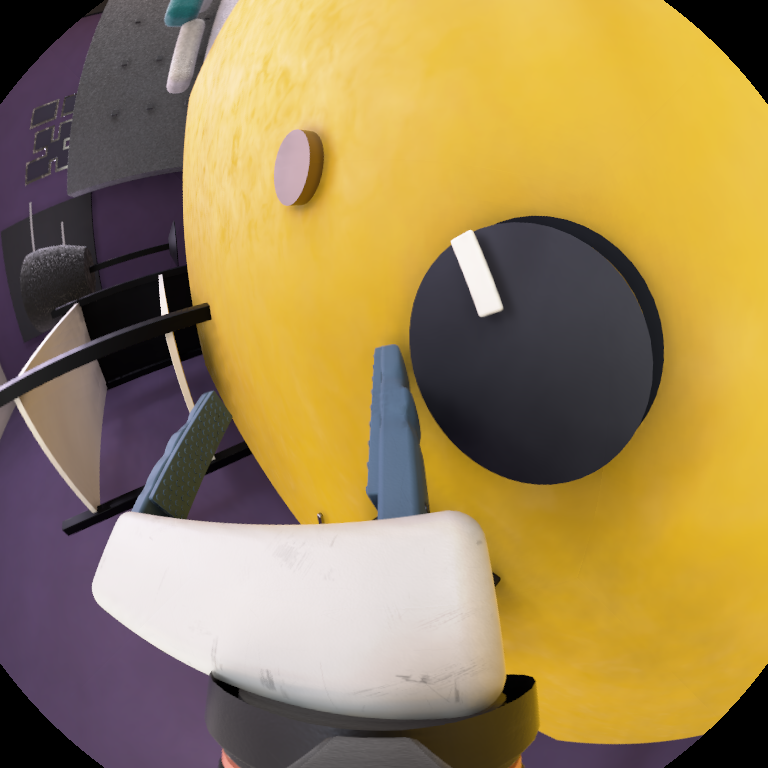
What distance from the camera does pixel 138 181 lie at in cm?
113.7

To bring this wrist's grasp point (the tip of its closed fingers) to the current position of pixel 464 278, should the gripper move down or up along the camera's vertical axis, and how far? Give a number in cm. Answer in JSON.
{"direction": "up", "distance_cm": 2.3}

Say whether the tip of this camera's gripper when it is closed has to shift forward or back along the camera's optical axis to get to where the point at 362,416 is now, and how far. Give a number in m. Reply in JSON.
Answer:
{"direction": "forward", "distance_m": 0.057}

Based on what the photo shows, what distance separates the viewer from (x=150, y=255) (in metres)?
1.509

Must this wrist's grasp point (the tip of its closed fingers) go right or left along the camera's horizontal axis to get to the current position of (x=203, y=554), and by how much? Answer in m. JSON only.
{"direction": "left", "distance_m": 0.043}

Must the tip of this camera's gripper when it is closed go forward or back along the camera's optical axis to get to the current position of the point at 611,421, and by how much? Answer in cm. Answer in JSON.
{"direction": "back", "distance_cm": 8.0}

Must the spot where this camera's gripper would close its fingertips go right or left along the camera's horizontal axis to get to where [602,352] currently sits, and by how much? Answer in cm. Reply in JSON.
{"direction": "right", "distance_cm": 5.5}

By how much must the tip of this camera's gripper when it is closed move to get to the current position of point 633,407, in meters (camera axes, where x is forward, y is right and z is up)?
(-0.085, 0.063, -0.014)

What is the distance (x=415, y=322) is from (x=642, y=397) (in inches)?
2.95

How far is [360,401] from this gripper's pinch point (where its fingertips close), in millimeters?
57

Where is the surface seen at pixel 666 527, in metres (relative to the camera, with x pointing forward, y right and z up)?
(0.061, 0.108, -0.055)

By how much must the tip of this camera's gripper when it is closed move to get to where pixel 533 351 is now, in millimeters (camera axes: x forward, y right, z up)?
(-67, 42, 1)

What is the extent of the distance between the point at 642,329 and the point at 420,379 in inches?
2.99

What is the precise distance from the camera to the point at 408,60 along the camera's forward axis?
0.069 meters

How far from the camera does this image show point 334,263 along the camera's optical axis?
6.31 inches

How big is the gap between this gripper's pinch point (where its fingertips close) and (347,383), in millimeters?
62

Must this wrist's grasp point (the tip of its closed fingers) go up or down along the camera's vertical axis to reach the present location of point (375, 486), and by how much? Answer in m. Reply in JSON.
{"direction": "down", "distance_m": 0.035}

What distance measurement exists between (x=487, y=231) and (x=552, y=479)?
7.5 cm

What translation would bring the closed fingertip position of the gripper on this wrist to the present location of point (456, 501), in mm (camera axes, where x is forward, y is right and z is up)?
(13, 43, -75)

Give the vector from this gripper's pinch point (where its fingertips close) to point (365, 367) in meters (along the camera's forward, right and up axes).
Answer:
(0.035, -0.009, 0.002)
